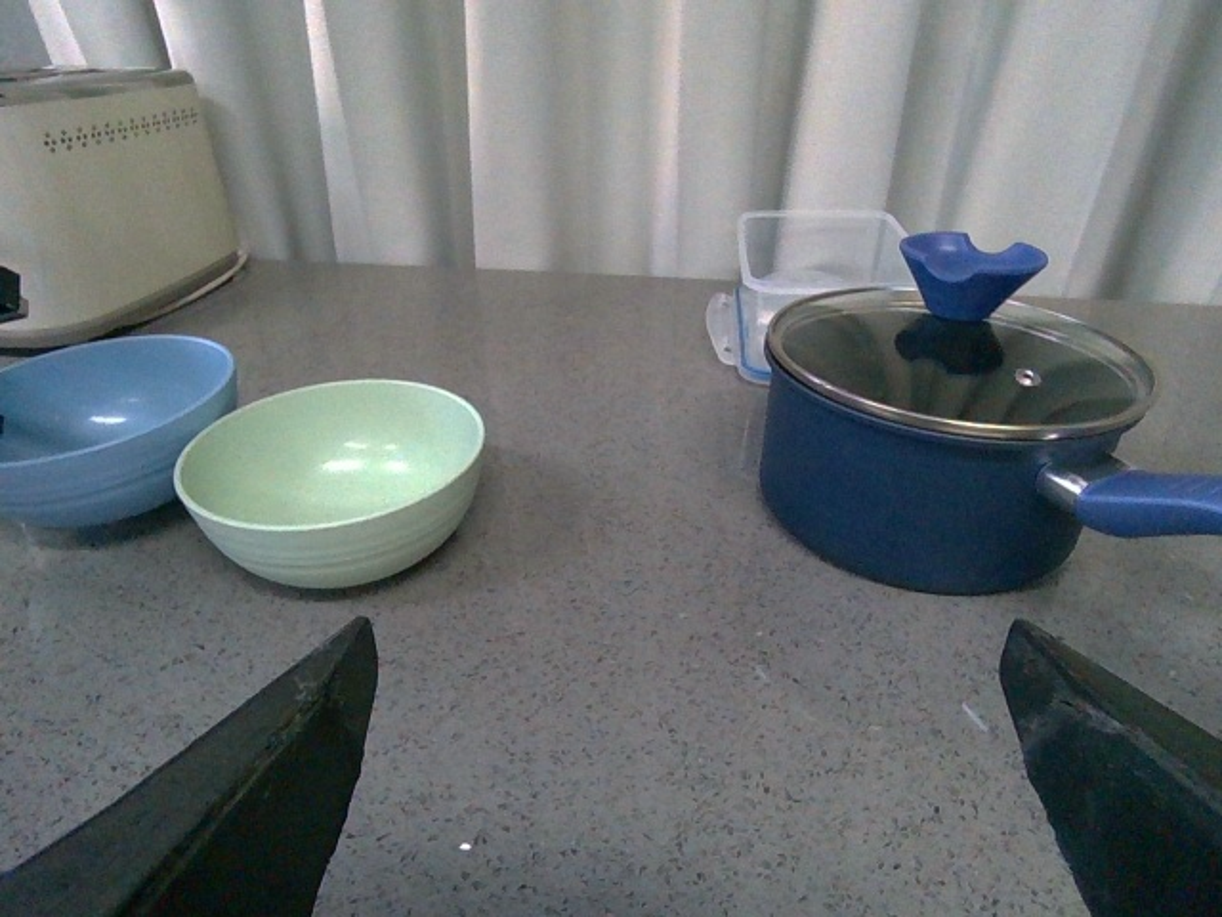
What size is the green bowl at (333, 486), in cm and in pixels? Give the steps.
True size ~ 12.6 cm
Edge pixels: (174, 484), (476, 484)
Size in the image = 476 - 174 = 302 px
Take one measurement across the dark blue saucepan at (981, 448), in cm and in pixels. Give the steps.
True size ~ 17.0 cm
Edge pixels: (925, 235), (1018, 588)
Size in the image = sqrt((1018 - 925)**2 + (588 - 235)**2) = 365 px
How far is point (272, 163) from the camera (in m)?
0.767
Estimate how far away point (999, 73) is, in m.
0.641
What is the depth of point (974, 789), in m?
0.261
